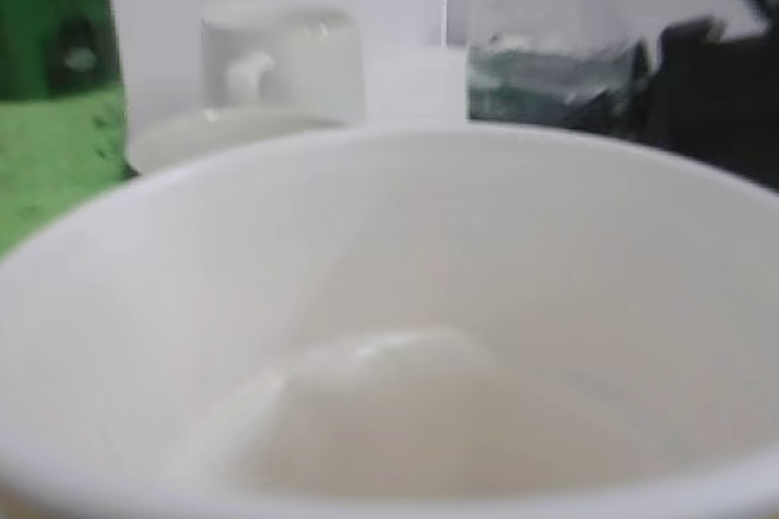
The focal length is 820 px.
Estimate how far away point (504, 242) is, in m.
0.103
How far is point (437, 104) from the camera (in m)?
0.601
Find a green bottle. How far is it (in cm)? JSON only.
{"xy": [14, 14], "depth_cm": 25.4}
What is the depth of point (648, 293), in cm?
9.5
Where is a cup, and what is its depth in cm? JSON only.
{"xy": [271, 54], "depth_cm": 40.0}
